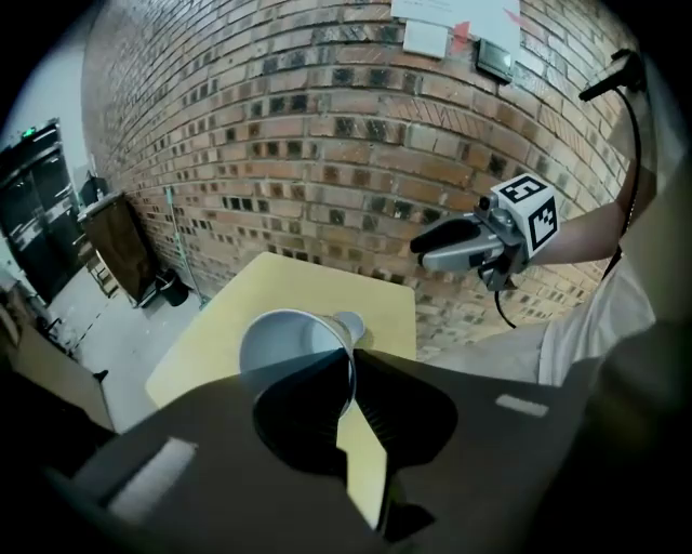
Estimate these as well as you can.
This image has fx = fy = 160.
For the log: distance between the surface at (309, 163) and the surface at (307, 246)? -> ~269 mm.
What distance separates the surface at (495, 318) from the camera? -> ~566 mm.
Depth reading at the surface at (466, 188)? -> ~330 mm.
What is the depth value of the surface at (309, 163)? -> ~385 mm.
